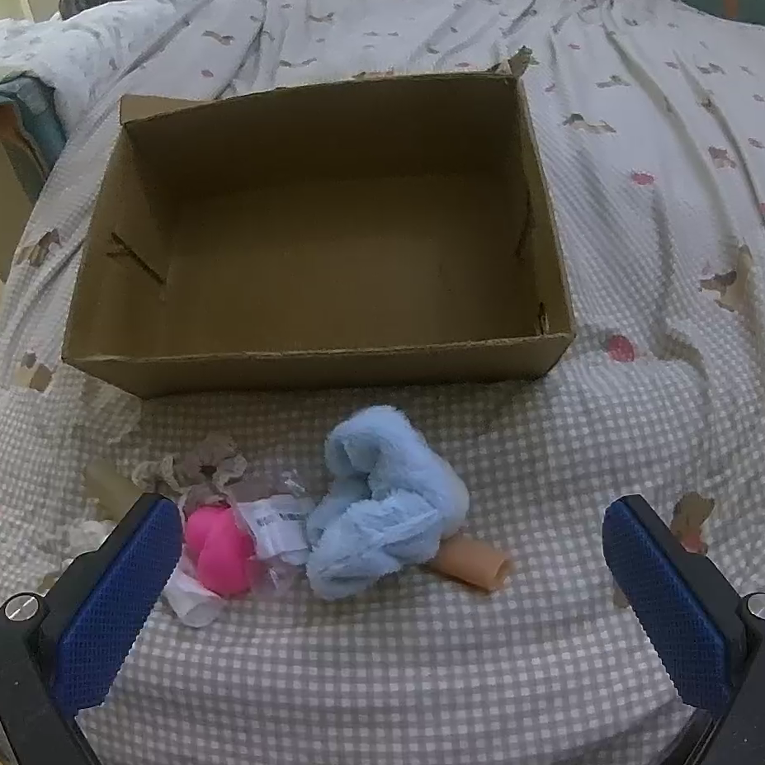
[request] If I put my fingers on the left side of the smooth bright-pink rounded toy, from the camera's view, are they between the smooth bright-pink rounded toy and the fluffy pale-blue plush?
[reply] no
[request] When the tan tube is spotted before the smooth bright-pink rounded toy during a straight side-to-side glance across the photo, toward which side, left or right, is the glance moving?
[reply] left
